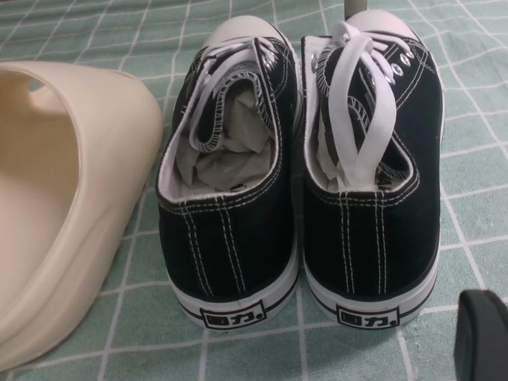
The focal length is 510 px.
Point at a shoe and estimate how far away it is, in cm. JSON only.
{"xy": [374, 85], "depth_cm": 21.0}
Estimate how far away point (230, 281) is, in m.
0.227
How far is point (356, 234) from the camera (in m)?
0.211
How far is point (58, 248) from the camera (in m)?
0.238
